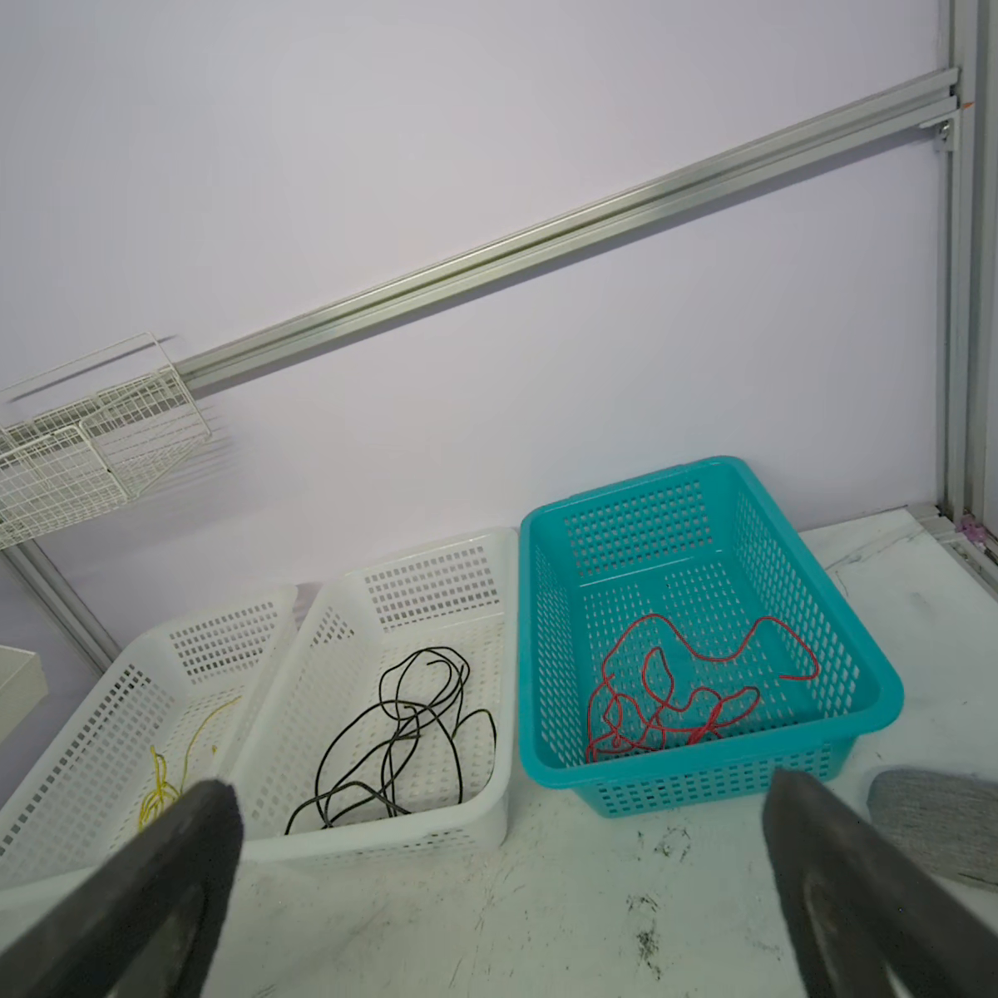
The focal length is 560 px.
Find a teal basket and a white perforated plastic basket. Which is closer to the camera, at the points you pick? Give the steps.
Teal basket: pixel (679, 542), depth ≈ 67.8 cm
White perforated plastic basket: pixel (208, 659), depth ≈ 78.7 cm
Depths: 67.8 < 78.7
Closer: teal basket
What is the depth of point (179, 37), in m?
0.510
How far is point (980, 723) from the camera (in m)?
0.430
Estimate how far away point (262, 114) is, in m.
0.532
